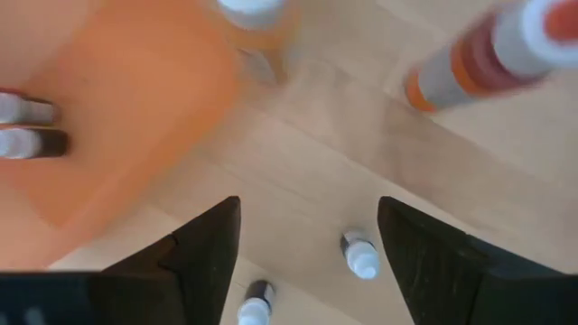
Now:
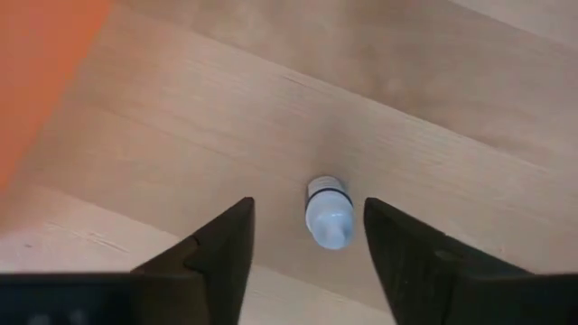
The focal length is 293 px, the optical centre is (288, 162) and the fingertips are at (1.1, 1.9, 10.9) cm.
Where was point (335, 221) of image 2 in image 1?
[368, 262]
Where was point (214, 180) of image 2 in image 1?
[279, 222]
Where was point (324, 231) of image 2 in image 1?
[362, 269]
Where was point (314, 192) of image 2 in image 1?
[350, 240]
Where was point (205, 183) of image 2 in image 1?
[272, 224]
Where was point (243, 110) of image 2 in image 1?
[307, 177]
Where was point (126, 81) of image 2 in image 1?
[232, 147]
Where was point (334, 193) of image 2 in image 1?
[366, 243]
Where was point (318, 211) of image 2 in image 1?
[357, 255]
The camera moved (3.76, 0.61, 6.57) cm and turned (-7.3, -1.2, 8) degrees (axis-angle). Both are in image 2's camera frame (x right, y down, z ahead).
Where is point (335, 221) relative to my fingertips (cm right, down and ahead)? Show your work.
Match in image 1: (368, 262)
Lens distortion: small
Corrected for the turn = (368, 262) rotated by (7.3, 1.2, -8) degrees = (382, 210)
Parallax in x = 382 - 335 = 47 px
Pixels from centre = 382 - 288 = 94 px
Depth = (focal length * move right - pixels from centre * move ahead) / parallax = (293 * 3.76 - 94 * 6.57) / 47 = (1101.68 - 617.58) / 47 = 484.1 / 47 = 10.3 cm
Right of the camera = (x - centre x) * depth / focal length = (335 - 288) * 10.3 / 293 = 1.7 cm
Down from the camera = (y - centre y) * depth / focal length = (221 - 162) * 10.3 / 293 = 2.1 cm
From the fingertips = (right, down, depth) - fingertips = (1.7, 2.1, 10.3) - (1.1, 1.9, 10.9) = (0.6, 0.2, -0.6) cm
Would the fingertips close on that exact spot? yes
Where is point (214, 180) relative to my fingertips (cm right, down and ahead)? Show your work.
Match in image 1: (279, 222)
Lens distortion: small
Corrected for the turn = (279, 222) rotated by (7.3, 1.2, -8) degrees = (291, 184)
Parallax in x = 291 - 214 = 77 px
Pixels from centre = 291 - 288 = 3 px
Depth = (focal length * move right - pixels from centre * move ahead) / parallax = (293 * 3.76 - 3 * 6.57) / 77 = (1101.68 - 19.71) / 77 = 1081.97 / 77 = 14.1 cm
Right of the camera = (x - centre x) * depth / focal length = (214 - 288) * 14.1 / 293 = -3.6 cm
Down from the camera = (y - centre y) * depth / focal length = (180 - 162) * 14.1 / 293 = 0.9 cm
From the fingertips = (right, down, depth) - fingertips = (-3.6, 0.9, 14.1) - (1.1, 1.9, 10.9) = (-4.7, -1.0, 3.2) cm
Would the fingertips close on that exact spot? no
